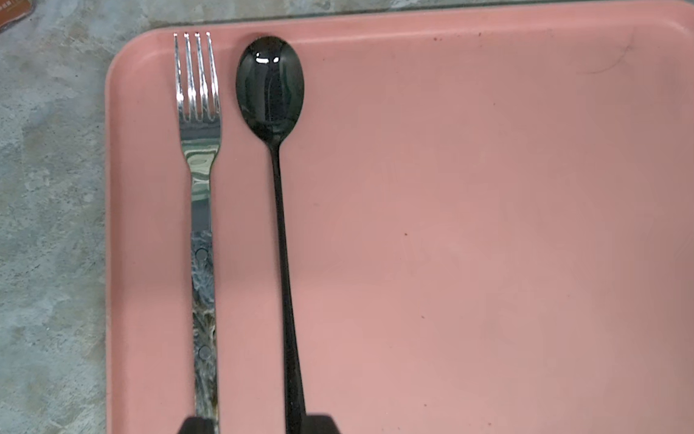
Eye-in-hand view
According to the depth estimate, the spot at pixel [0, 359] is 17.8 centimetres from the camera.
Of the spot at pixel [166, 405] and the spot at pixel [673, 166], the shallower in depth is the spot at pixel [166, 405].
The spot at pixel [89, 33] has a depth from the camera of 22.0 centimetres.
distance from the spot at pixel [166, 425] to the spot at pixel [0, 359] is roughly 9.2 centimetres
